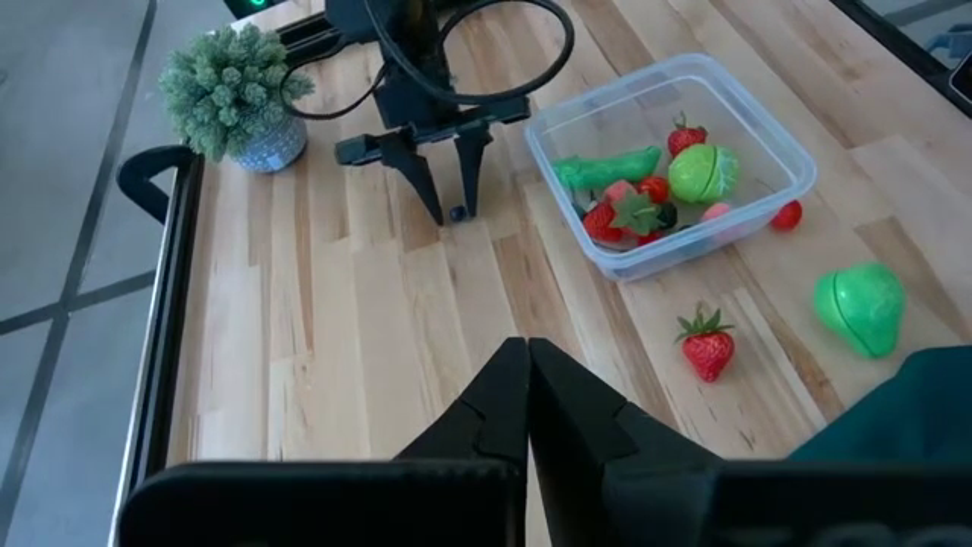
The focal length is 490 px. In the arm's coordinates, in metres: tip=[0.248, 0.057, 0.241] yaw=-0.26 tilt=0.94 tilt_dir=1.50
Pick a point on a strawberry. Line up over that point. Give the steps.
Strawberry: pixel (706, 342)
Where the gripper would land: (606, 512)
Error right in the picture: about 0.081 m
Error up in the picture: about 0.099 m
Picture right, in the arm's axes = (cos(yaw), sin(yaw)) = (cos(-0.26), sin(-0.26)) = (0.966, -0.257)
Picture up, in the arm's axes = (-sin(yaw), cos(yaw)) = (0.257, 0.966)
Move = error right * picture right + error up * picture up = 0.081 * (0.966, -0.257) + 0.099 * (0.257, 0.966) = (0.104, 0.075) m
New position = tip + move = (0.248, 0.057) + (0.104, 0.075) = (0.352, 0.132) m
Length of the move = sqrt(0.104^2 + 0.075^2) = 0.128 m
Lined up before moving (within 0.02 m)? 0.128 >= 0.02, so no
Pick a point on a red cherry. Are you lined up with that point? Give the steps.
Red cherry: pixel (784, 227)
Where the gripper would land: (606, 512)
Error right in the picture: about 0.162 m
Error up in the picture: about 0.194 m
Picture right, in the arm's axes = (cos(yaw), sin(yaw)) = (cos(-0.26), sin(-0.26)) = (0.966, -0.257)
Picture up, in the arm's axes = (-sin(yaw), cos(yaw)) = (0.257, 0.966)
Move = error right * picture right + error up * picture up = 0.162 * (0.966, -0.257) + 0.194 * (0.257, 0.966) = (0.206, 0.146) m
New position = tip + move = (0.248, 0.057) + (0.206, 0.146) = (0.454, 0.203) m
Length of the move = sqrt(0.206^2 + 0.146^2) = 0.252 m
Lined up (within 0.02 m)? 0.252 >= 0.02, so no
